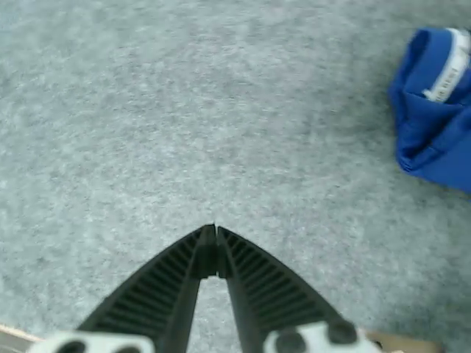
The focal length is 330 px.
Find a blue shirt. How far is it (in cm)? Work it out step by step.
Position in the image: (430, 132)
Edge pixels: (429, 28), (429, 180)
Apparent size = 180 - 28 = 152 px
Actual size ~ 9.5 cm
Depth = focal length * actual size / apparent size = 330 * 9.5 / 152 = 20.6 cm
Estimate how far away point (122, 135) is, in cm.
28.4
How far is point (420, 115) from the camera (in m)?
0.208
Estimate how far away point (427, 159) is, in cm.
21.5
